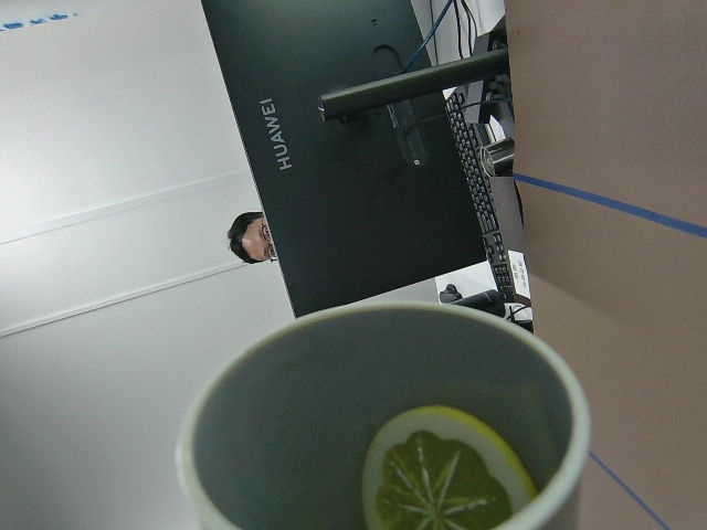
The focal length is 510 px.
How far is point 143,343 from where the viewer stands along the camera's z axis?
2513 mm

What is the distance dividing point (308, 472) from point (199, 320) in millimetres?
2542

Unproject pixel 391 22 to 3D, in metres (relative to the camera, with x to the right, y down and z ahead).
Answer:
(0.059, -0.377, 0.798)

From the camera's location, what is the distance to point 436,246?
2.582 ft

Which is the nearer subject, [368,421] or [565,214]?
[368,421]

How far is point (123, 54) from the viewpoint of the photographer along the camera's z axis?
223.5 cm

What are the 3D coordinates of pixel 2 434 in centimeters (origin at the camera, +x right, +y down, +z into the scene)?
(-169.2, 82.7, 244.2)

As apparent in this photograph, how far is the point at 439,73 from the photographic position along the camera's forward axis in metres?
0.706

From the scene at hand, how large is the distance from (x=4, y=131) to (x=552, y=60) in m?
2.392

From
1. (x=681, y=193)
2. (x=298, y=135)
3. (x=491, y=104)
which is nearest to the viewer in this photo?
(x=681, y=193)

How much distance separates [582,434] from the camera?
0.343 ft

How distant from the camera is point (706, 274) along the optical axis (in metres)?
0.451

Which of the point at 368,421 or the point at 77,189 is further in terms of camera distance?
the point at 77,189

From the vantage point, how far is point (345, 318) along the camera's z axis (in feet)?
0.466

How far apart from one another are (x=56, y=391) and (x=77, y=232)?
79.0 centimetres

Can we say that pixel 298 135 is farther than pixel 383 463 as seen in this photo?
Yes

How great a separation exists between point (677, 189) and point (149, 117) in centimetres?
230.0

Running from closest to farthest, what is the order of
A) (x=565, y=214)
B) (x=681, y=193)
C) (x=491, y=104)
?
(x=681, y=193), (x=565, y=214), (x=491, y=104)

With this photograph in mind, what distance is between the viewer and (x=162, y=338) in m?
2.532

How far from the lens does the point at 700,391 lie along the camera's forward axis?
19.62 inches

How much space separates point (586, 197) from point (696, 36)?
0.693 ft

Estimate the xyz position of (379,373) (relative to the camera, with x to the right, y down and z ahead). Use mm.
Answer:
(7, 32, 145)

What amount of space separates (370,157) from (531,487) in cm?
67.7
